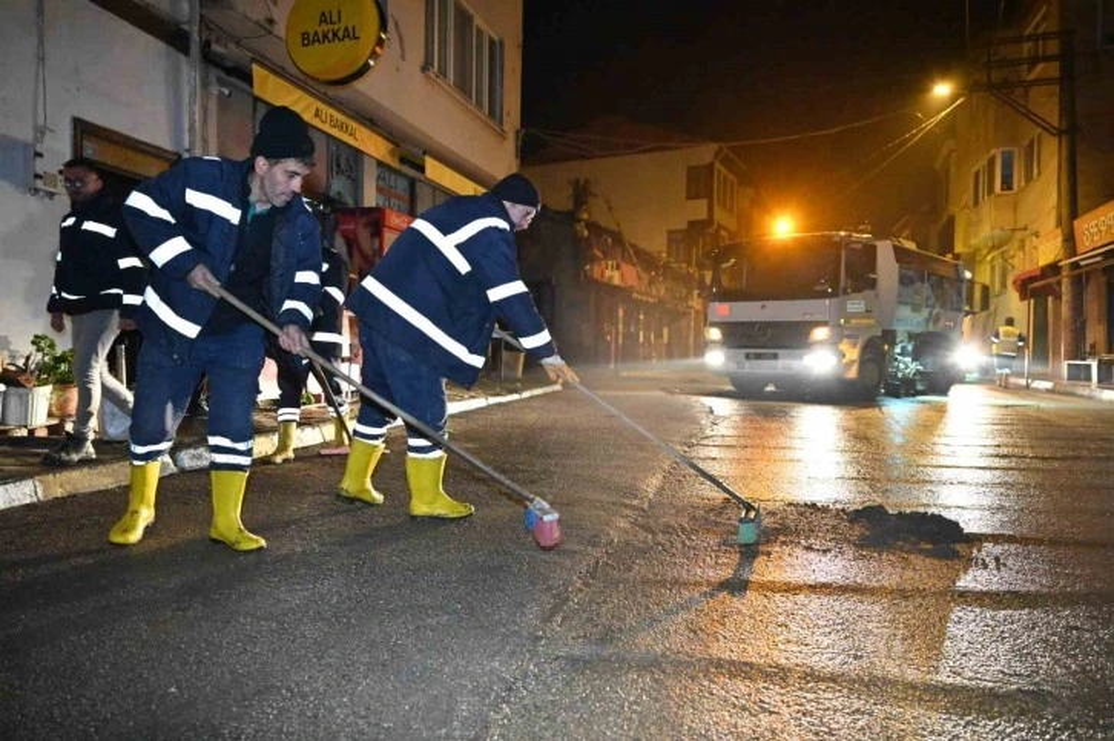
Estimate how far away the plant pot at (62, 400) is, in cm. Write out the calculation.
Edge pixels: (63, 384), (63, 418)
Actual size: about 28.1 cm
Size in pixels = 418 - 384 = 34 px
Focal length: about 820 px
Depth = focal length * actual size / size in pixels = 820 * 28.1 / 34 = 677.7 cm
